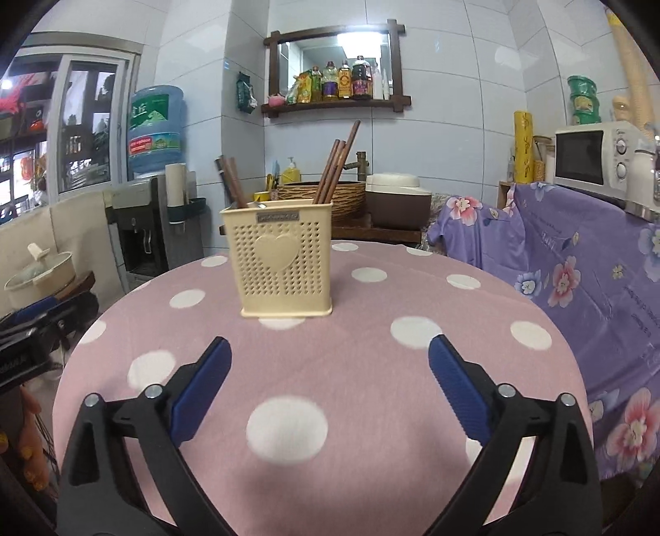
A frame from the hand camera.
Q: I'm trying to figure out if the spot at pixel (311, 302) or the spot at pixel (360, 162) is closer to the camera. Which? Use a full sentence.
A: The nearer to the camera, of the spot at pixel (311, 302) and the spot at pixel (360, 162), is the spot at pixel (311, 302).
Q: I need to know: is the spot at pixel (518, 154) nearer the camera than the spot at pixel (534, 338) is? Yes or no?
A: no
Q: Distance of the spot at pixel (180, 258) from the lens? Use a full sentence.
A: The distance between the camera and the spot at pixel (180, 258) comes out to 960 mm.
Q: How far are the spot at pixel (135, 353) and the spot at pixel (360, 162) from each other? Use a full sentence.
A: The straight-line distance between the spot at pixel (135, 353) and the spot at pixel (360, 162) is 1134 mm.
